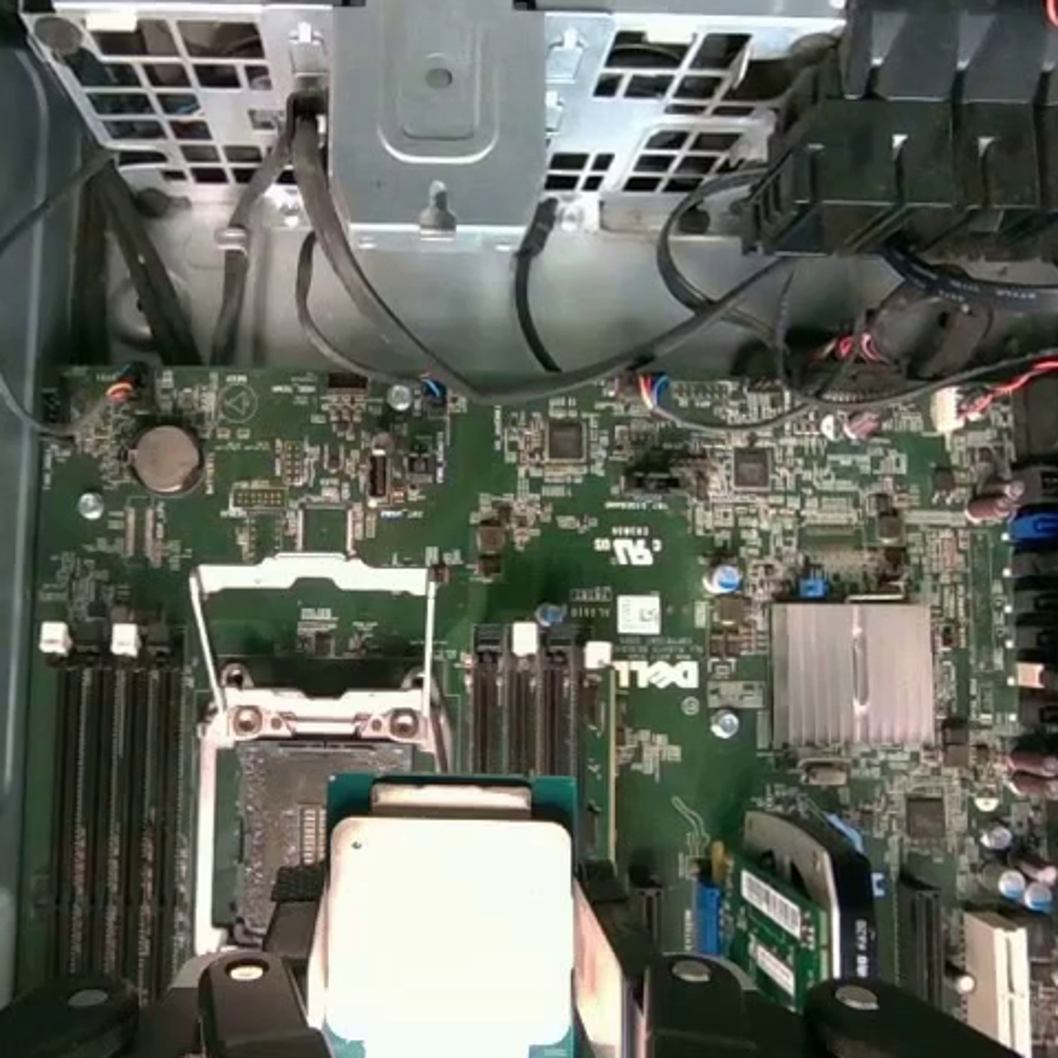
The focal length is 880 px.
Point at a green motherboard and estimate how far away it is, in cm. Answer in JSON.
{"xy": [724, 563], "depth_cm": 26.8}
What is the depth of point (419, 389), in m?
0.273
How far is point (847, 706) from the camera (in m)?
0.254
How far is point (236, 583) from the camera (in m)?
0.219
